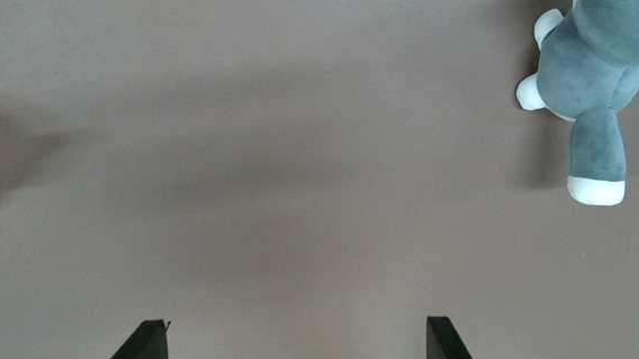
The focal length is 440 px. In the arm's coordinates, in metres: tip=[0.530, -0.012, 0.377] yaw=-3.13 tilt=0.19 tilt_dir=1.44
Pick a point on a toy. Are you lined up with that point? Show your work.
Toy: pixel (624, 19)
Spot straight below the gripper: (322, 117)
Error right in the picture ≈ 0.256 m
Error up in the picture ≈ 0.108 m
Picture right, in the arm's axes = (cos(yaw), sin(yaw)) = (cos(-3.13), sin(-3.13)) = (-1.000, -0.012)
Picture up, in the arm's axes = (-sin(yaw), cos(yaw)) = (0.012, -1.000)
Move = error right * picture right + error up * picture up = 0.256 * (-1.000, -0.012) + 0.108 * (0.012, -1.000) = (-0.255, -0.111) m
Target = tip + move = (0.530, -0.012) + (-0.255, -0.111) = (0.275, -0.123) m
Distance to move = sqrt((-0.255)^2 + (-0.111)^2) = 0.278 m
Lined up (within 0.02 m)? 0.278 >= 0.02, so no
